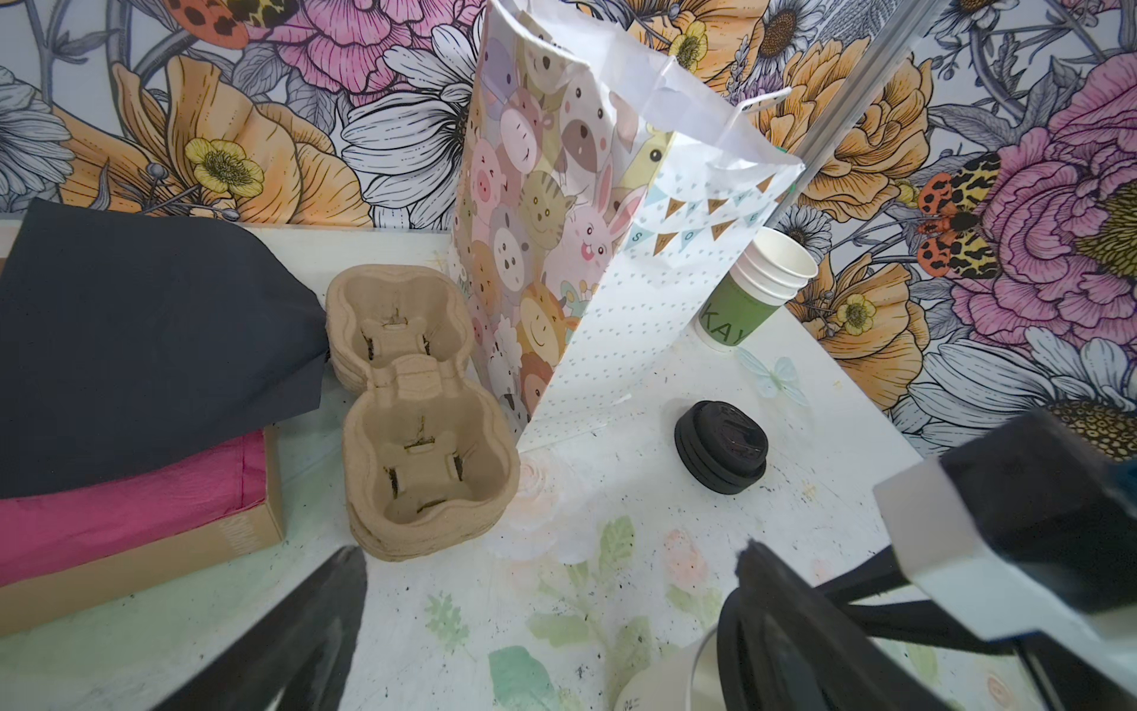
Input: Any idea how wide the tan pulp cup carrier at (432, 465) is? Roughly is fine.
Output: 4 inches
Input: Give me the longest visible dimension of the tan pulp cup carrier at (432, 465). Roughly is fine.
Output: 8 inches
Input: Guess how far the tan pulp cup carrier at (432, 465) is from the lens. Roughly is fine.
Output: 12 inches
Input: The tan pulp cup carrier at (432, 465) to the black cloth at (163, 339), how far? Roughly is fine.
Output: 8 inches
